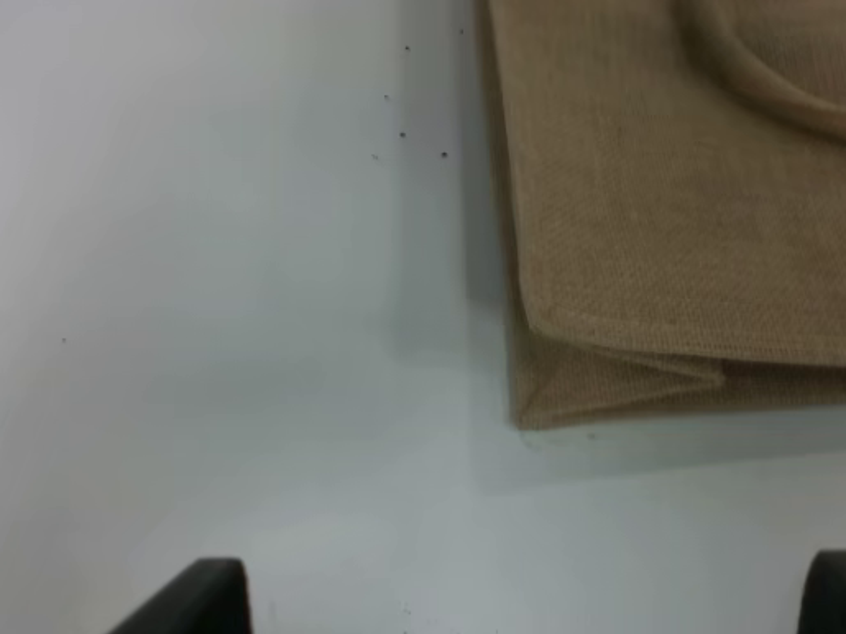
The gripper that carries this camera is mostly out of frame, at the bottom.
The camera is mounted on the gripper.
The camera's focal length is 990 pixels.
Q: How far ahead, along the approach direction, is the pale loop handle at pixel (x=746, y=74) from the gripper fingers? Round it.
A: Around 14 in
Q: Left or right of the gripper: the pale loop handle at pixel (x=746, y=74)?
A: Right
